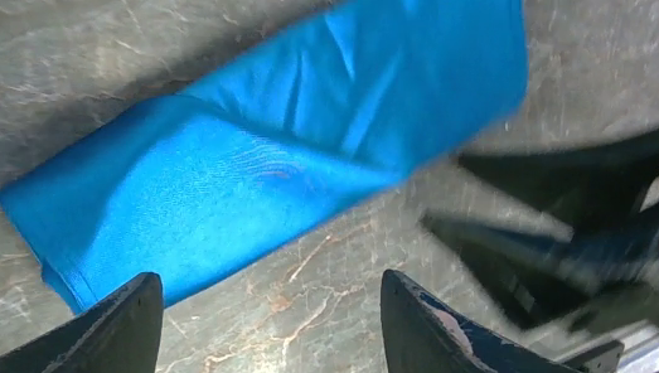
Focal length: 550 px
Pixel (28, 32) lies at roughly 17.1 centimeters from the camera.
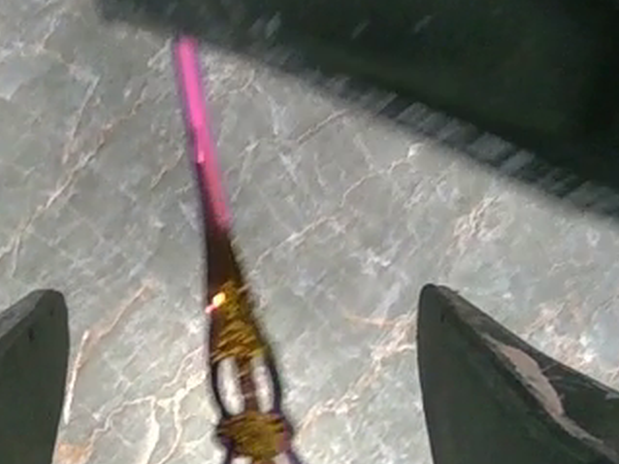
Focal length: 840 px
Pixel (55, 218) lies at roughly 30.6 centimeters from the camera.
